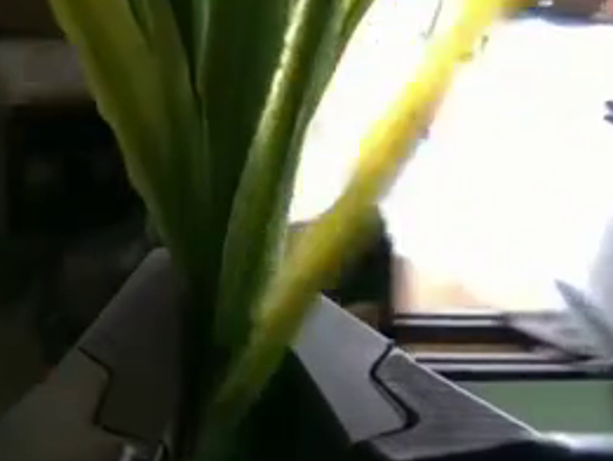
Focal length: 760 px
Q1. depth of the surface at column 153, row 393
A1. 6.6 cm

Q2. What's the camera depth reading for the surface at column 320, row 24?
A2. 8.6 cm

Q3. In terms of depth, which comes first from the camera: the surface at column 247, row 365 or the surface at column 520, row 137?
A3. the surface at column 247, row 365

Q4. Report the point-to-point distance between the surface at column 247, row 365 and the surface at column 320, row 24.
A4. 3.8 cm

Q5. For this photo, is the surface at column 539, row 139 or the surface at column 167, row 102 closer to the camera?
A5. the surface at column 167, row 102

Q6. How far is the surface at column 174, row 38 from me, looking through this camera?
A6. 8.8 cm

